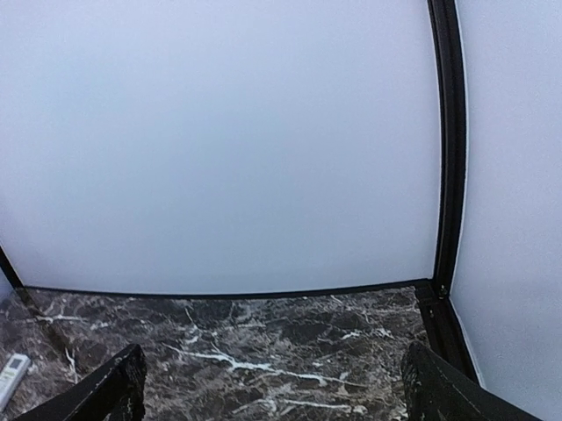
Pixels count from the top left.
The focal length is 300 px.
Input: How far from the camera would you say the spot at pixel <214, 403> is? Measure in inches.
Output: 13.4
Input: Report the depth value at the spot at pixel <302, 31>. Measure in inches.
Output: 14.2
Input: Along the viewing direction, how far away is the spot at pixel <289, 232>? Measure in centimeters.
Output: 50.1
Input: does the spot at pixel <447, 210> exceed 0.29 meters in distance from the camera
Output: Yes.
